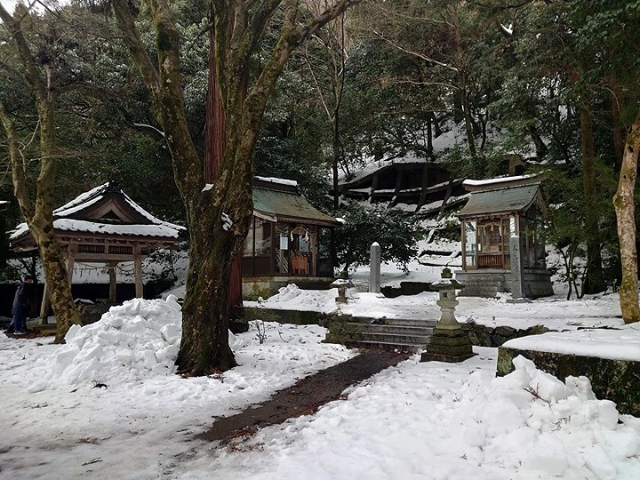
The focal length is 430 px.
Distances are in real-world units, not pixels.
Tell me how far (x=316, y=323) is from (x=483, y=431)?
8269mm

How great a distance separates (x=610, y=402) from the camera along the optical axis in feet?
11.7

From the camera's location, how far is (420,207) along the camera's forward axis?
29734 millimetres

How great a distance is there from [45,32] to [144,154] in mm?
7585

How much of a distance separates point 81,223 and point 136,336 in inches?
207

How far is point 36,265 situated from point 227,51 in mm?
15810

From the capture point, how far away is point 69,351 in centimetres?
648

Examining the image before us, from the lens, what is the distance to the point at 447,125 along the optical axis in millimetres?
32188

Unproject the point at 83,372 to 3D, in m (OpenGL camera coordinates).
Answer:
(-3.31, -1.85, -6.06)

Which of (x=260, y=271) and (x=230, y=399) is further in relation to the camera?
(x=260, y=271)

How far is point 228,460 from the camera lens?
3613 mm

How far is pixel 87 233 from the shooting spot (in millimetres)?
10719

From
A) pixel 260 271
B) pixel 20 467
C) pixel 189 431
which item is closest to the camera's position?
pixel 20 467

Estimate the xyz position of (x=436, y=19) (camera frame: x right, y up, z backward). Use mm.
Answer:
(6212, 11829, -23188)

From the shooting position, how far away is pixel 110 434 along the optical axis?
14.2 feet

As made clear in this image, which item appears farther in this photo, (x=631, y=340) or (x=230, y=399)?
(x=230, y=399)

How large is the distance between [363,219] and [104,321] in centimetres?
1493

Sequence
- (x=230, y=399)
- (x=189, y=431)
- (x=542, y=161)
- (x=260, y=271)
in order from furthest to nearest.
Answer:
(x=542, y=161)
(x=260, y=271)
(x=230, y=399)
(x=189, y=431)

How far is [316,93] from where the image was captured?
83.7 feet

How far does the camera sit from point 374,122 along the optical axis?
28.4 metres

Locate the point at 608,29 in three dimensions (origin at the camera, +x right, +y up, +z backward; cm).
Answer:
(528, 385, -793)

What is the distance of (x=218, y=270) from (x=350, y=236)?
14.8 m

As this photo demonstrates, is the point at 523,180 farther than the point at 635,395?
Yes
